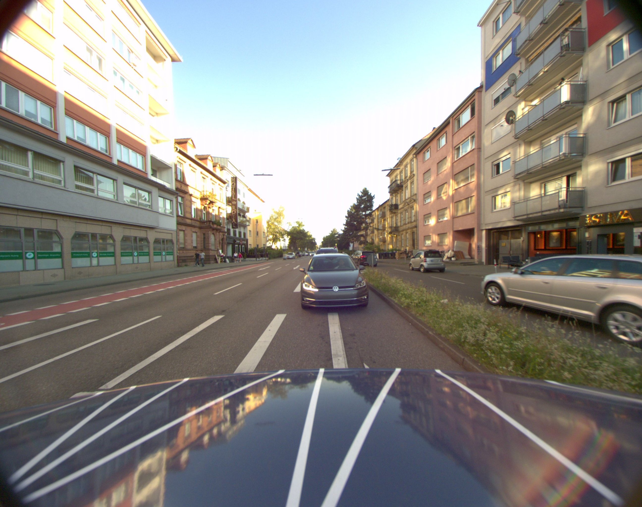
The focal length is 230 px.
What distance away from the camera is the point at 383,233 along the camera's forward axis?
2042 inches

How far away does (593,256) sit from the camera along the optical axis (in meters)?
11.9

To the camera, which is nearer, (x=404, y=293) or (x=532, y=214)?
(x=404, y=293)

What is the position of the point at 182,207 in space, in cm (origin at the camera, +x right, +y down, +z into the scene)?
(-1602, -562, 2586)

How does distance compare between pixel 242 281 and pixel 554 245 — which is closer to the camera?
pixel 242 281

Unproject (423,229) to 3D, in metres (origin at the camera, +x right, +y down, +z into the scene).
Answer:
(14.13, -3.72, 31.55)

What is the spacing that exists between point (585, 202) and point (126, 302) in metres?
22.1

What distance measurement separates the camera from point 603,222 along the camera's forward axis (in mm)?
11244

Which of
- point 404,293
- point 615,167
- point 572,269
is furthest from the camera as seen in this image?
point 615,167

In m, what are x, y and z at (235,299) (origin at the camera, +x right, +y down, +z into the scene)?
(-3.21, 1.60, 8.35)

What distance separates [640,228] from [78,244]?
30.3 m

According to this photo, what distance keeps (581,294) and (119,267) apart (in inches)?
948

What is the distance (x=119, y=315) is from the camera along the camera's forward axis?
6.58 metres

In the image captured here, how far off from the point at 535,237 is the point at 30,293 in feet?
94.3

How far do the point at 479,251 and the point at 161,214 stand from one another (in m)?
29.9

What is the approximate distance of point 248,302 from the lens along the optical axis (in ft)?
25.1

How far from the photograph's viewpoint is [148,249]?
20.4 metres

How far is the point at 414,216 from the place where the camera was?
3399cm

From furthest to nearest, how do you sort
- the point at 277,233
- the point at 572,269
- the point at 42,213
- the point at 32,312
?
the point at 277,233
the point at 42,213
the point at 32,312
the point at 572,269

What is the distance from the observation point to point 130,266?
60.1ft

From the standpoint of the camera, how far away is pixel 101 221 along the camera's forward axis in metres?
15.6

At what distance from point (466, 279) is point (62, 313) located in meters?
17.1

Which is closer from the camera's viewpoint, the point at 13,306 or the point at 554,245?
the point at 13,306
